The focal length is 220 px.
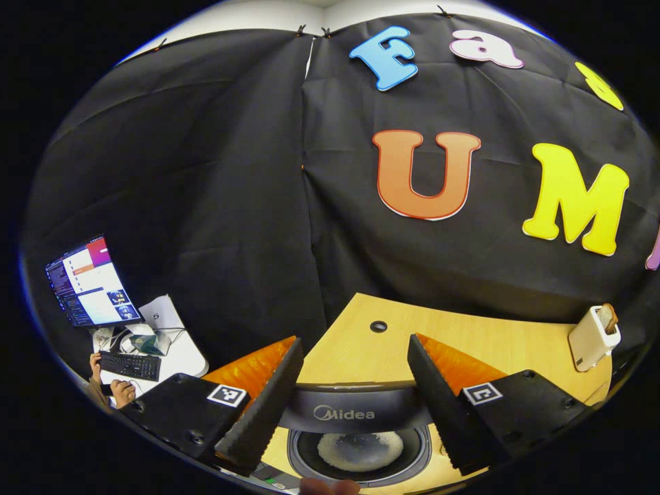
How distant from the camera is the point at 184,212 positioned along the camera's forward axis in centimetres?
62.2

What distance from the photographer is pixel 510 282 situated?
0.428m

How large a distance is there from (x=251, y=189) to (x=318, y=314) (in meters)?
0.734

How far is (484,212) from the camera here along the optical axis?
45.0 cm

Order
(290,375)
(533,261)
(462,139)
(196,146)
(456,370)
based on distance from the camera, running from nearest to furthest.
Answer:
(456,370) → (290,375) → (533,261) → (462,139) → (196,146)

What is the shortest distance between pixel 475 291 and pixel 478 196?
30.9 cm

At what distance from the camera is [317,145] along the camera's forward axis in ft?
2.419

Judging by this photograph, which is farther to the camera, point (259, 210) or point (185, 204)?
point (259, 210)

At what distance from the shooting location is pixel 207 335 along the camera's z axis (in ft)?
2.533

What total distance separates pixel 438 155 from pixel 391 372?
2.158 feet

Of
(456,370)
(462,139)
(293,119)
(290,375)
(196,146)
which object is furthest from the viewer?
(293,119)

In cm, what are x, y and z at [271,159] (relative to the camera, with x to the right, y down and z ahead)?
(-22.3, -36.6, 72.5)

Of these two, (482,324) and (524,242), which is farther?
(482,324)

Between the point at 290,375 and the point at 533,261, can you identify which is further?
the point at 533,261

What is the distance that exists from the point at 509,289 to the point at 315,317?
2.877 feet

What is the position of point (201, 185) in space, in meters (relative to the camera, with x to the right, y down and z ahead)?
(-0.447, -0.234, 0.623)

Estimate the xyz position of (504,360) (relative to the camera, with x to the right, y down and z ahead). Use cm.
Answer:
(43.6, 33.8, 34.9)

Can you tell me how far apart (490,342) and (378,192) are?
24.49 inches

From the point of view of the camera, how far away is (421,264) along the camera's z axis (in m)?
0.591

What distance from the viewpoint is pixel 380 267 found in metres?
0.696

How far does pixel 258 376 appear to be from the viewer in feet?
0.304

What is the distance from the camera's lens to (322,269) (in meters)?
0.919

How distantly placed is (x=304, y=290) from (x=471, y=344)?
72.5cm
